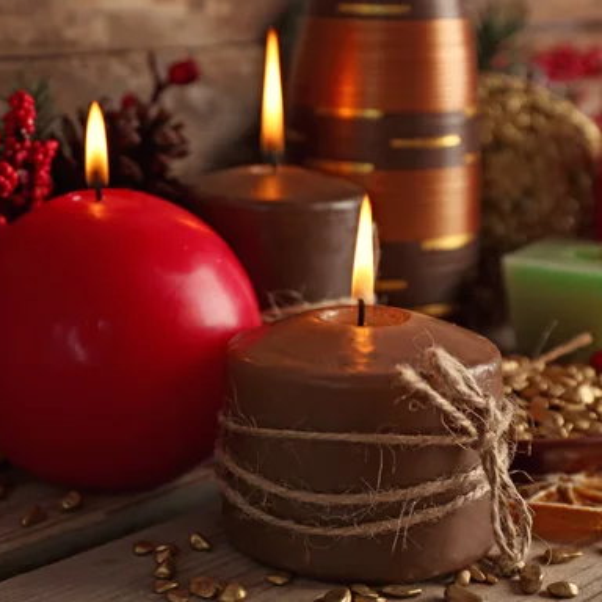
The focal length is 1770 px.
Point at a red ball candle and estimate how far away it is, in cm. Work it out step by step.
Position in the image: (101, 337)
Opposite edges: (44, 478), (160, 199)
Size in pixels = sqrt((160 - 44)^2 + (478 - 199)^2) = 302 px
True size ≈ 8.2 cm
Depth = focal length * true size / size in pixels = 1770 * 8.2 / 302 = 48.1 cm
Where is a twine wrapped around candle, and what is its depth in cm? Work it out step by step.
Position in the image: (464, 431)
Opposite edges: (223, 482), (511, 450)
Size in pixels = sqrt((511 - 223)^2 + (482 - 450)^2) = 290 px
True size ≈ 7.3 cm
Depth = focal length * true size / size in pixels = 1770 * 7.3 / 290 = 44.6 cm
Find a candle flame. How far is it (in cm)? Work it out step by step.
Position in the image: (271, 101)
Opposite edges: (270, 27), (273, 155)
Size in pixels = sqrt((273 - 270)^2 + (155 - 27)^2) = 128 px
True size ≈ 4.0 cm
Depth = focal length * true size / size in pixels = 1770 * 4.0 / 128 = 55.3 cm
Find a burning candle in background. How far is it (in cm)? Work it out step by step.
Position in the image: (284, 212)
Opposite edges: (268, 33), (312, 300)
Size in pixels = sqrt((312 - 268)^2 + (300 - 33)^2) = 271 px
True size ≈ 8.1 cm
Depth = focal length * true size / size in pixels = 1770 * 8.1 / 271 = 52.9 cm
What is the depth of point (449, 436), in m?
0.44
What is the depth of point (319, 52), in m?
0.59
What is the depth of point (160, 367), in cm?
47.8
